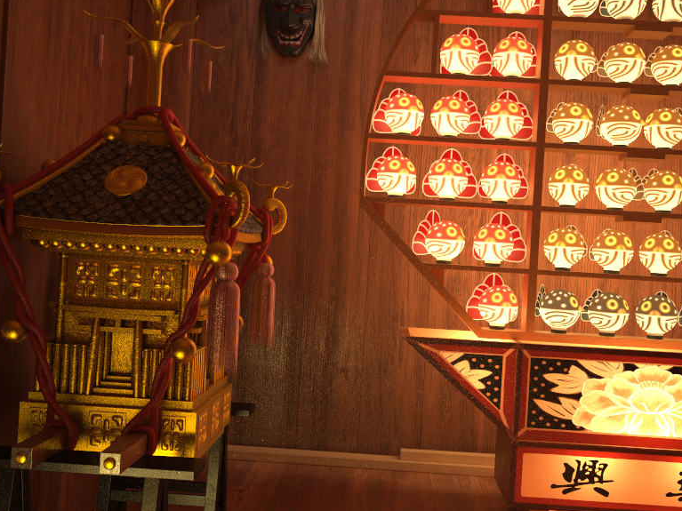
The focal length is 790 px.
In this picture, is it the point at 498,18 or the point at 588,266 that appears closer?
the point at 498,18

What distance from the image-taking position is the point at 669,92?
2.70m

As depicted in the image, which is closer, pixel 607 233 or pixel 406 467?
pixel 607 233

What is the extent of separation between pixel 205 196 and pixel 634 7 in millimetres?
1795

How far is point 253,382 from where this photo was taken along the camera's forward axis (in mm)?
3389

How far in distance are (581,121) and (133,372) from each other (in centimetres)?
175

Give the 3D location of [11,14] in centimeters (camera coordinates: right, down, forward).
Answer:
(-74, -54, 180)

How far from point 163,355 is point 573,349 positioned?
1.43 m

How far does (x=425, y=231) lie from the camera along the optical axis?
2.81m

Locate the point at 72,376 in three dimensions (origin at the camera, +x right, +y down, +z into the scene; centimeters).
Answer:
(-58, 26, 172)

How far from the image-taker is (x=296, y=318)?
3377 mm

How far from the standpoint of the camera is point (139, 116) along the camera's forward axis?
1.86 metres

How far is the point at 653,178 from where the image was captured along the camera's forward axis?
8.83ft

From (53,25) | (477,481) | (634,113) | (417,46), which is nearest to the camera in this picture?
(53,25)

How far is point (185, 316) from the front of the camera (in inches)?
64.6

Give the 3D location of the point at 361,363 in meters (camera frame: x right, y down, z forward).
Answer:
(0.09, 0.46, 3.36)

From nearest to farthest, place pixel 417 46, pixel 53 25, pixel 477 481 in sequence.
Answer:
pixel 53 25, pixel 477 481, pixel 417 46

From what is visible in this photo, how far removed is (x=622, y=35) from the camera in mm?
3288

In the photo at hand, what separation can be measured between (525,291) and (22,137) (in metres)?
1.69

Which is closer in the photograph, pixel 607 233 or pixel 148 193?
pixel 148 193

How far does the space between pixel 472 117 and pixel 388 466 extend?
1454 mm

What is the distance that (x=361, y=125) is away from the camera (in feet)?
11.0

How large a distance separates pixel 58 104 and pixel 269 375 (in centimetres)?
164
